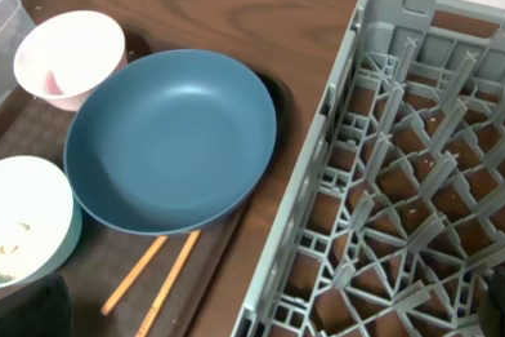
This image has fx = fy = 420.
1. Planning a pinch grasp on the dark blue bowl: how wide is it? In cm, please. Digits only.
20.1
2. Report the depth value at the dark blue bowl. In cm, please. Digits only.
43.7
